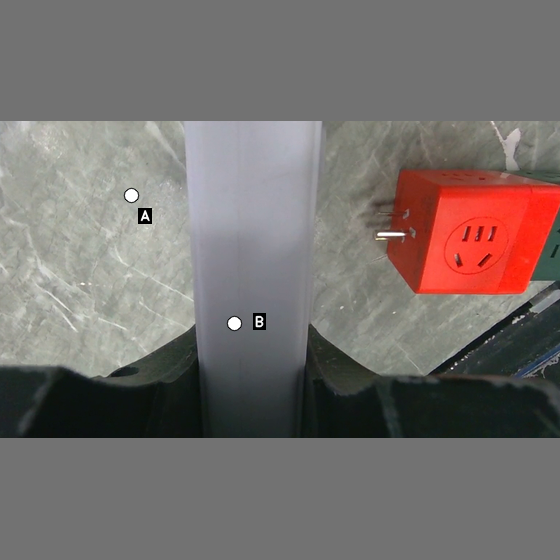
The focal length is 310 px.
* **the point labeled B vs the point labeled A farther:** The point labeled A
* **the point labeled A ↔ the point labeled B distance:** 0.144 m
